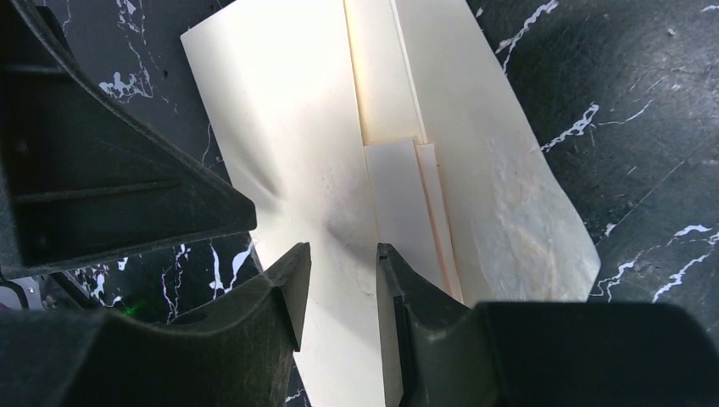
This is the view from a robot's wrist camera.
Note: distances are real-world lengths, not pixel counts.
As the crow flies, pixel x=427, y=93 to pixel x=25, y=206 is 13.2 centimetres.
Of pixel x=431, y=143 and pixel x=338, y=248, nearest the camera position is pixel x=431, y=143.
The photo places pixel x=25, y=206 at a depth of 11.0 centimetres.
